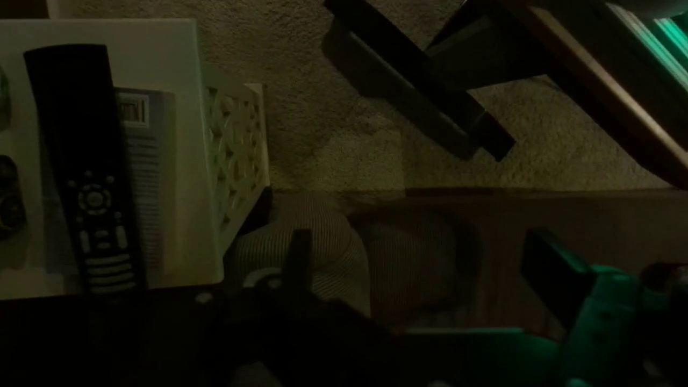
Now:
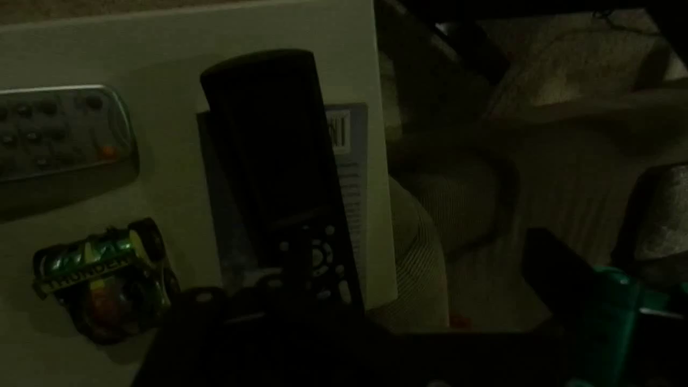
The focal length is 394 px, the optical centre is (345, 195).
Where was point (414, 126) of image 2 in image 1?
[417, 192]
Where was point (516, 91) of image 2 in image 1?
[532, 172]
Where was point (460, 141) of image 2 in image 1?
[434, 201]
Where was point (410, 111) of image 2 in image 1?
[414, 177]
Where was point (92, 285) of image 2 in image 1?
out of view
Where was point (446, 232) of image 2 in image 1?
[399, 286]
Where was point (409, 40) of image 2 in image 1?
[416, 111]
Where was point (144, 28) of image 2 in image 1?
[24, 28]
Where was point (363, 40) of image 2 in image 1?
[180, 51]
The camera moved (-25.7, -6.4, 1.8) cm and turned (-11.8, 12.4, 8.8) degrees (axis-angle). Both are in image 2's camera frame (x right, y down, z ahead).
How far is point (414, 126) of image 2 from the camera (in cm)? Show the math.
Match in image 1: (417, 192)
Lens distortion: small
Without the rotation = (417, 192) rotated by (11.8, -12.4, -8.8) degrees = (324, 106)
Disparity in x = 324 - 414 = -90 px
Pixels from centre = 324 - 345 = -21 px
Depth = (focal length * move right - pixels from centre * move ahead) / disparity = (394 * (-25.7) - (-21) * 1.8) / (-90) = (-10125.8 - (-37.8)) / (-90) = -10088 / (-90) = 112.1 cm
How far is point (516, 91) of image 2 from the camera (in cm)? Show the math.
Match in image 1: (532, 172)
Lens distortion: small
Without the rotation = (532, 172) rotated by (11.8, -12.4, -8.8) degrees = (430, 72)
Disparity in x = 430 - 516 = -86 px
Pixels from centre = 430 - 345 = 85 px
Depth = (focal length * move right - pixels from centre * move ahead) / disparity = (394 * (-25.7) - 85 * 1.8) / (-86) = (-10125.8 - 153) / (-86) = -10278.8 / (-86) = 119.5 cm
